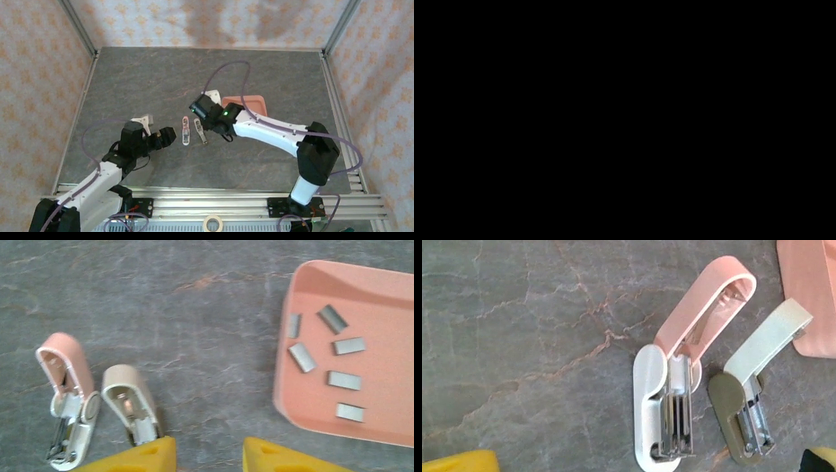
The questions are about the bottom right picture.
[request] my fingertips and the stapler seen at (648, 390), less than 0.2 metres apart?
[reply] Yes.
